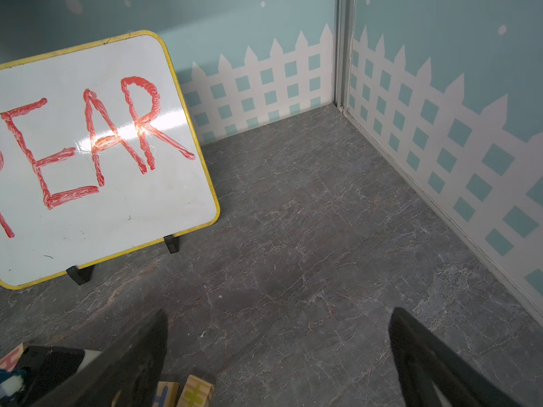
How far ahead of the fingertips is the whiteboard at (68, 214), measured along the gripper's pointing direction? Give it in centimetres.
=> 23.5 centimeters.
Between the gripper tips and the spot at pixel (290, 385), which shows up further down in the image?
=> In the image, the spot at pixel (290, 385) appears further down.
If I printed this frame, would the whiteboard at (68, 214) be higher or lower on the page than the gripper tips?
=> In the frame, the whiteboard at (68, 214) appears higher than the gripper tips.
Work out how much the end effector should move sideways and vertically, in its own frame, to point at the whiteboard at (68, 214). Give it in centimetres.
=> Move the gripper 32.5 centimeters left and 8.9 centimeters down.
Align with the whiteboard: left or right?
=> Hmm, left.
